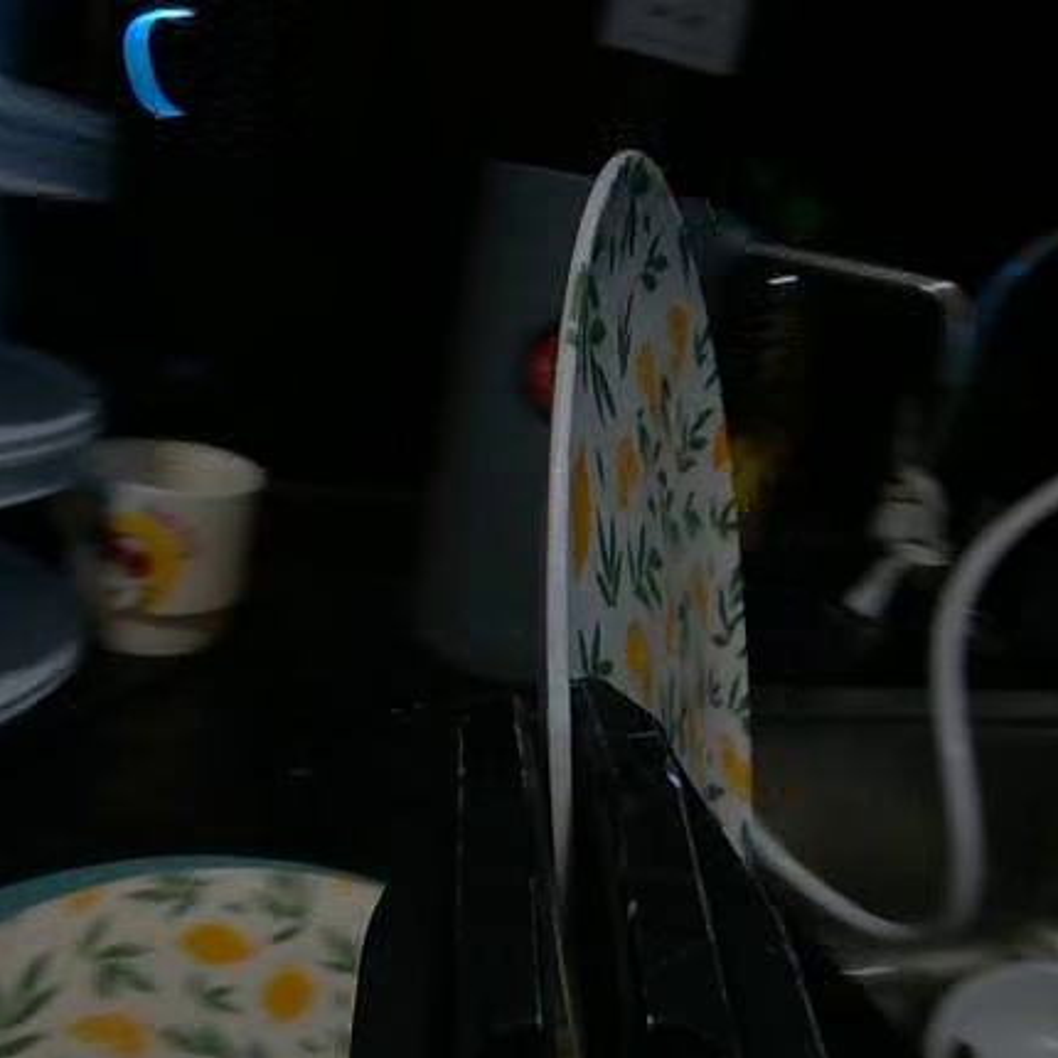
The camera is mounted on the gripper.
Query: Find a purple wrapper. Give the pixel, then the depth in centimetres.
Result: can't see any purple wrapper
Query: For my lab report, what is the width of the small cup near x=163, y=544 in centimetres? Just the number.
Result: 6.2
